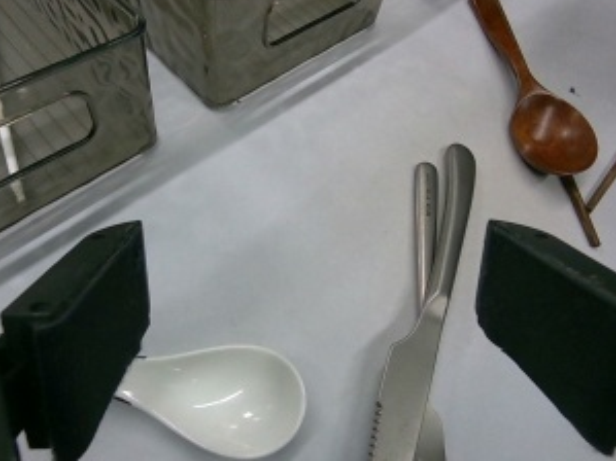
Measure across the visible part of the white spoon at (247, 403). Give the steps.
Real span: about 6.6 cm
Opposite edges: (156, 358), (297, 429)
Span in pixels = sqrt((297 - 156)^2 + (429 - 358)^2) = 158 px
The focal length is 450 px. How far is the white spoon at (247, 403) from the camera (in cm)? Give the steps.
Distance = focal length * real span / span in pixels = 450 * 6.6 / 158 = 18.8 cm
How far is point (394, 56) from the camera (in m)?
0.309
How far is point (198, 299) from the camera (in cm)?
20.9
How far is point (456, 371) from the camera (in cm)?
20.5
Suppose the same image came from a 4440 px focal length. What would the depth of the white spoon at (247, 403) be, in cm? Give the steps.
Distance = focal length * real span / span in pixels = 4440 * 6.6 / 158 = 185.5 cm
